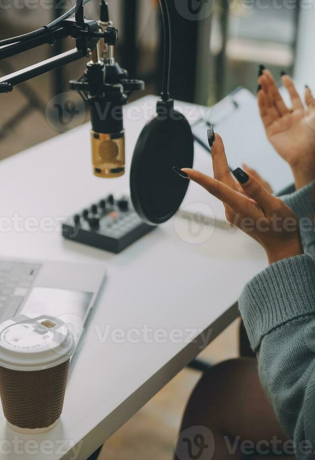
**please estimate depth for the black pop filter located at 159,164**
1.04 m.

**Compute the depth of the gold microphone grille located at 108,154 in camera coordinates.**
1.07 m.

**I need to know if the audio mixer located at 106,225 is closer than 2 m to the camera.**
Yes.

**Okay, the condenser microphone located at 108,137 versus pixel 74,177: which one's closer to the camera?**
The condenser microphone located at 108,137.

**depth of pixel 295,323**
0.99 m.

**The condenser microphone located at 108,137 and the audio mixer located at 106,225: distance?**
0.20 m.

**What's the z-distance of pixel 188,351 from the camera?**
1.03 m.

